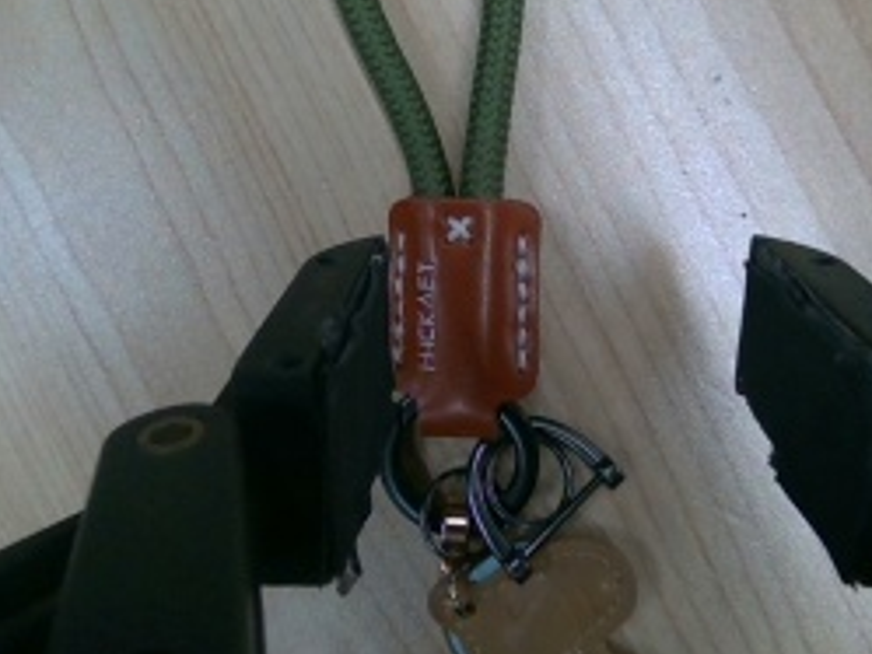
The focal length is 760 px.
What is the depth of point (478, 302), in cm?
12.2
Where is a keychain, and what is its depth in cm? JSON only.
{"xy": [464, 232], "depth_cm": 12.2}
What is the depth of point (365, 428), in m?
0.084
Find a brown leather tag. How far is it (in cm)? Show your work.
Position in the image: (544, 624)
Edge pixels: (432, 605), (635, 605)
Apparent size = 635 − 432 = 203 px
Real size ≈ 3.5 cm
Depth = focal length × real size / apparent size = 760 × 3.5 / 203 = 13.1 cm
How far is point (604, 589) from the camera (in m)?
0.129
